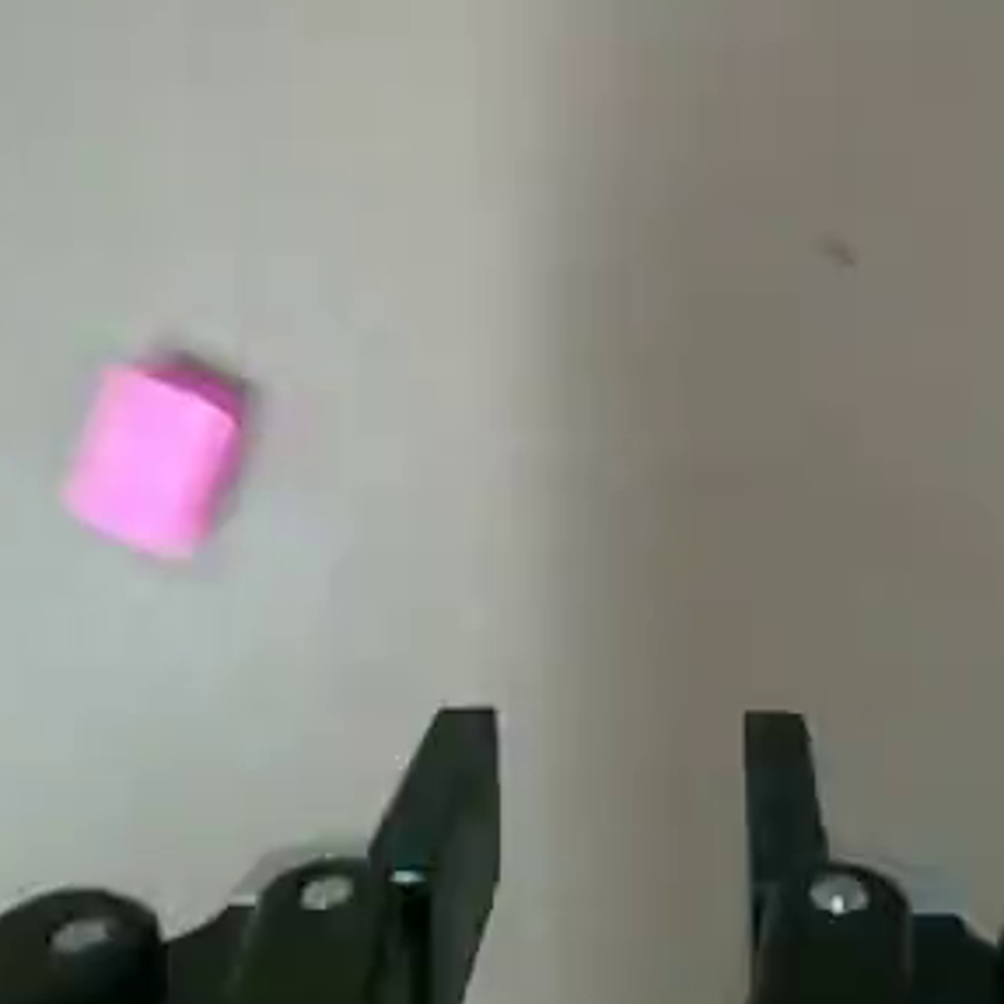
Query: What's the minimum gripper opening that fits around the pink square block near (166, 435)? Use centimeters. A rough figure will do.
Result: 3
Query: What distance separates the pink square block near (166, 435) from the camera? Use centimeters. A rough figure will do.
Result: 27
